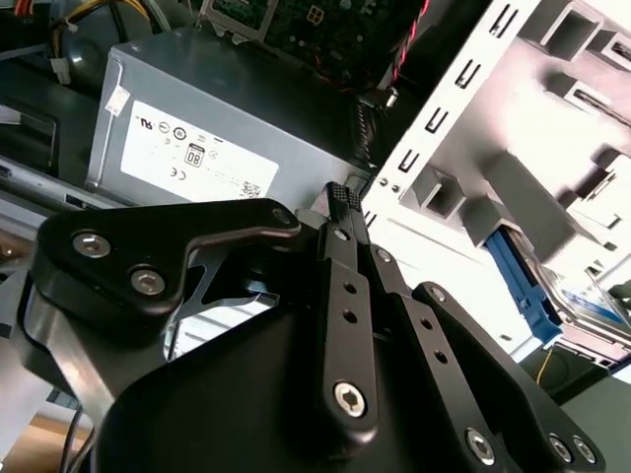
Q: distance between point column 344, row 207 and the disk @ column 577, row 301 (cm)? 24.3
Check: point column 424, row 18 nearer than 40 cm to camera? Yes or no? yes
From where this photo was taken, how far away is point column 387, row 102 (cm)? 29.5
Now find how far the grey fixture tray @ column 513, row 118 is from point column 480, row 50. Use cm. 20.9
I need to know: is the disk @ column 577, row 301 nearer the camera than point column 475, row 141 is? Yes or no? yes
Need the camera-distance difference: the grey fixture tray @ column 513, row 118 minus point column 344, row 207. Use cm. 18.4
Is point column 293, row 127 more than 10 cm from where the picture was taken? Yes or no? yes
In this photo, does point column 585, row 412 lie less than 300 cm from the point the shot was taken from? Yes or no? yes
